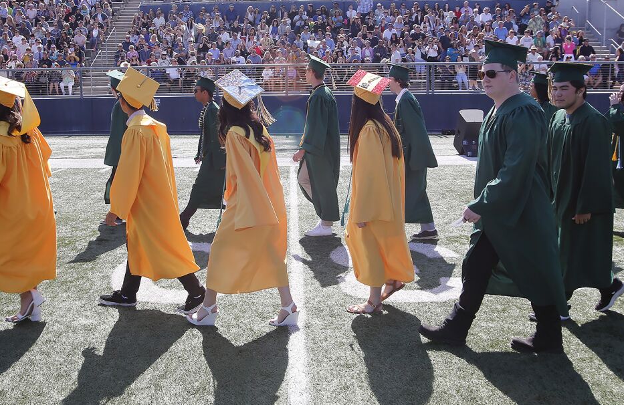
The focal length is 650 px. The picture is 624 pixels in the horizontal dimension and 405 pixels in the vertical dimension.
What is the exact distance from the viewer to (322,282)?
5677 mm

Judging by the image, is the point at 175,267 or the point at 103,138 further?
the point at 103,138

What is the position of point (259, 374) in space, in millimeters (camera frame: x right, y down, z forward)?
(-318, 1043, 3975)

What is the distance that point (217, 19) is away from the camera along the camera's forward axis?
22465 millimetres

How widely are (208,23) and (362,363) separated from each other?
2047 centimetres

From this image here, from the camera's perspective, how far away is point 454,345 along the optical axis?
432cm

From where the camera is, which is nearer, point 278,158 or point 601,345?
point 601,345

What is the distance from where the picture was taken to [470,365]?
13.4ft

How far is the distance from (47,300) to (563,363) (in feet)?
12.8

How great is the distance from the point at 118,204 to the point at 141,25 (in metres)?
19.9

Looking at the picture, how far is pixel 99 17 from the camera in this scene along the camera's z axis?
2448cm

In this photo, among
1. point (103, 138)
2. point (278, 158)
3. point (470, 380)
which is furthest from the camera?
point (103, 138)

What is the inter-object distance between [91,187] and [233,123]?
6.19 metres

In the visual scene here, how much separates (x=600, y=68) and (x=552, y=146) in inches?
555

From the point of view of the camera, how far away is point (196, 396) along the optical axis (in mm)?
3704

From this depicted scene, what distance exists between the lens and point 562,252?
4730mm

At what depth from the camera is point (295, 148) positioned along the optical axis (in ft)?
45.9

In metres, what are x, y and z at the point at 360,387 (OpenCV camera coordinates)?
(0.28, 1.07, 3.80)

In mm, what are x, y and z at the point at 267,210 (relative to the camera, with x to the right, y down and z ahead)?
(-303, 50, 4375)

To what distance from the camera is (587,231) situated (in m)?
4.67

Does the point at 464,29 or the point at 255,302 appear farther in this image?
the point at 464,29

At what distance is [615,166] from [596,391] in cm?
375

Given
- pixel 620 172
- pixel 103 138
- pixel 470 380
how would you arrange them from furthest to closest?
pixel 103 138
pixel 620 172
pixel 470 380
